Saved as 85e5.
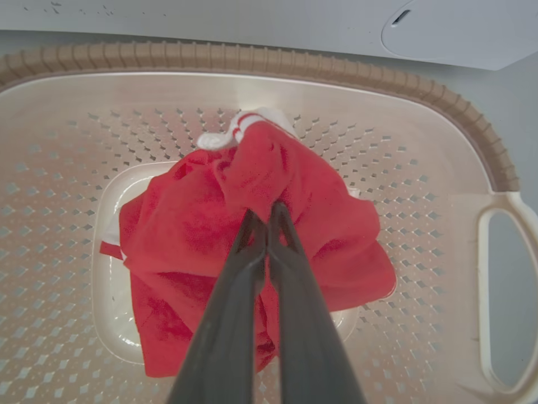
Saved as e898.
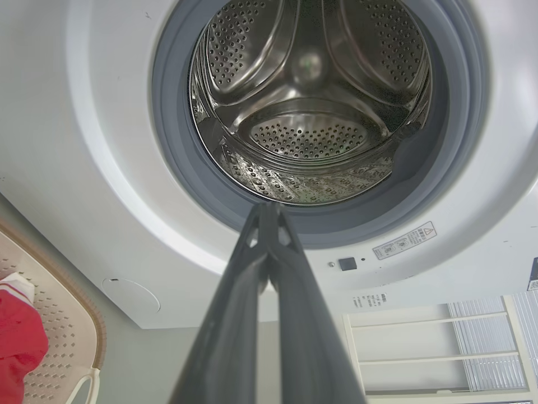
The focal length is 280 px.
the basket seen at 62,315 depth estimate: 37.6 cm
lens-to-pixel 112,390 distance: 52.5 cm
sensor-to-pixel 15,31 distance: 25.9 cm
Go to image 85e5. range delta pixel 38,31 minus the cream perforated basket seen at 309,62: 12.7 cm
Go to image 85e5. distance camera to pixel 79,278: 22.1 cm
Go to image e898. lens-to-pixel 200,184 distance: 35.8 cm
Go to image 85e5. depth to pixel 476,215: 16.5 cm
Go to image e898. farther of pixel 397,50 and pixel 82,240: pixel 397,50
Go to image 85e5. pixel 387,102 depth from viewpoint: 14.8 cm
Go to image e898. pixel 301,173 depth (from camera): 73.8 cm
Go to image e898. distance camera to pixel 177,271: 44.0 cm
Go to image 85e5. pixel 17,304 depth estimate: 16.4 cm
